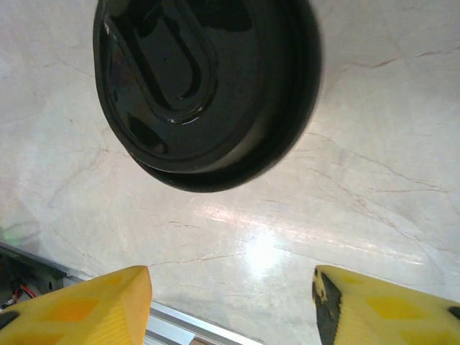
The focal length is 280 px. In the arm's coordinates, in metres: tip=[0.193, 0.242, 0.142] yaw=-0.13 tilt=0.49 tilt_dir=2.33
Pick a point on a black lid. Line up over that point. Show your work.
Black lid: pixel (208, 84)
Where the gripper would land: (297, 194)
Offset right in the image ~ -0.007 m
Offset up in the image ~ 0.064 m
Image right, in the arm's axes = (cos(yaw), sin(yaw)) = (cos(-0.13), sin(-0.13)) = (0.992, -0.130)
Image up, in the arm's axes = (-sin(yaw), cos(yaw)) = (0.130, 0.992)
Move = offset right * image right + offset up * image up = -0.007 * (0.992, -0.130) + 0.064 * (0.130, 0.992) = (0.001, 0.064) m
Target = tip + move = (0.193, 0.242) + (0.001, 0.064) = (0.194, 0.306) m
Length of the move = sqrt(0.001**2 + 0.064**2) = 0.064 m
Lined up before moving (within 0.02 m)? 0.064 >= 0.02, so no
